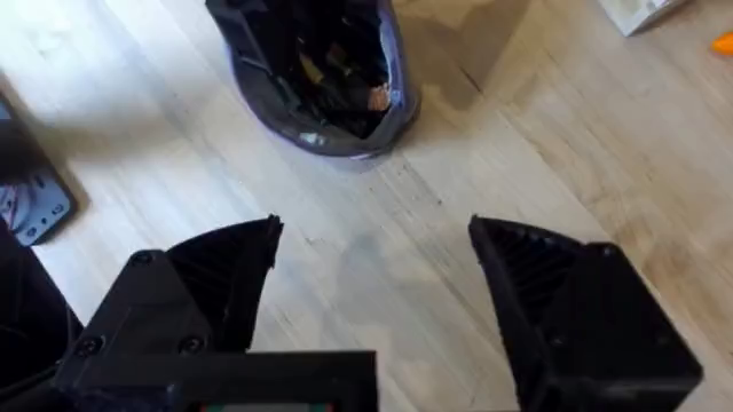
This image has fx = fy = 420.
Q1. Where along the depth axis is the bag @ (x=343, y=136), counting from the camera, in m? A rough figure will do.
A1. 0.33 m

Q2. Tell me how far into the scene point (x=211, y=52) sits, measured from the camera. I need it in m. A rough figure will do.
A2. 0.42 m

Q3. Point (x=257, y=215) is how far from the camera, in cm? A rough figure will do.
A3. 41 cm

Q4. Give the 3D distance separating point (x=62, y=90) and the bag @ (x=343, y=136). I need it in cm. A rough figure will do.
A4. 33 cm

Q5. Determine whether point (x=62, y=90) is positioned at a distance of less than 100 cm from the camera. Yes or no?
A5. yes

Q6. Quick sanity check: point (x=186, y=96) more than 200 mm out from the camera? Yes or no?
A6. yes

